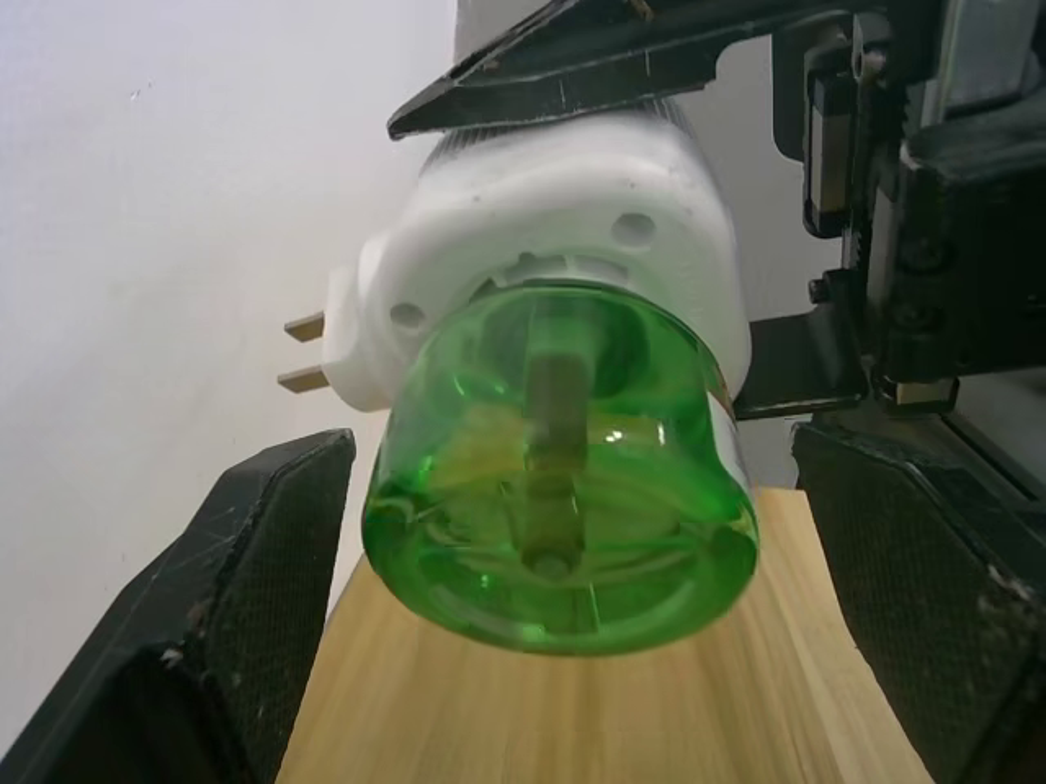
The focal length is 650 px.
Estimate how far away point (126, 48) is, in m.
0.17
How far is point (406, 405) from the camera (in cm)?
8.5
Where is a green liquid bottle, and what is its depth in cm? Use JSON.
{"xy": [561, 505], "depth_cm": 7.4}
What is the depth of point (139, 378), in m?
0.18
